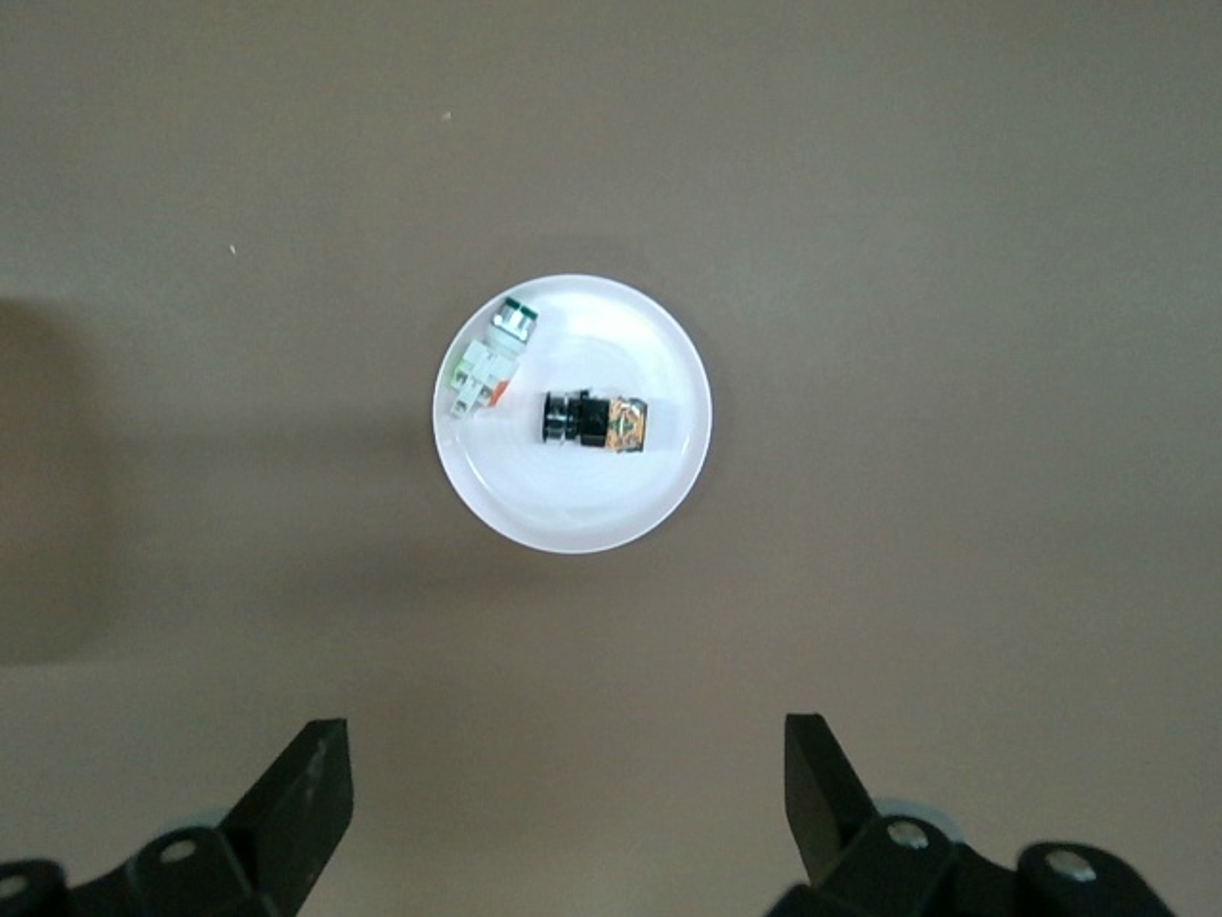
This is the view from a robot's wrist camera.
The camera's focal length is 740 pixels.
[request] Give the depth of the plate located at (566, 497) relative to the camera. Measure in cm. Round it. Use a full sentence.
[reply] The photo places the plate located at (566, 497) at a depth of 51 cm.
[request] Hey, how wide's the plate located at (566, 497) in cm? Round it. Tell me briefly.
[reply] The plate located at (566, 497) is approximately 18 cm in width.
